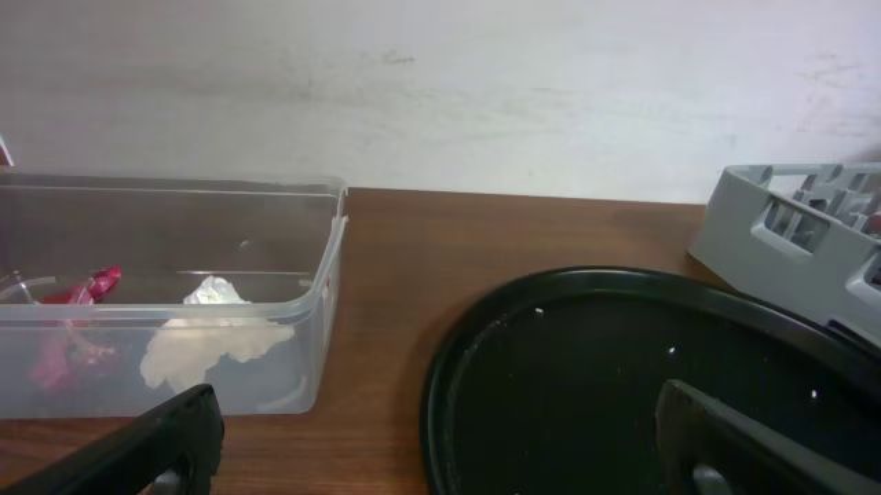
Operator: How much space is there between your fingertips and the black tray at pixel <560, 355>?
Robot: approximately 274 mm
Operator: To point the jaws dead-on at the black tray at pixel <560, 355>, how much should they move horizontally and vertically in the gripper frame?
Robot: right: 93 mm, then down: 156 mm
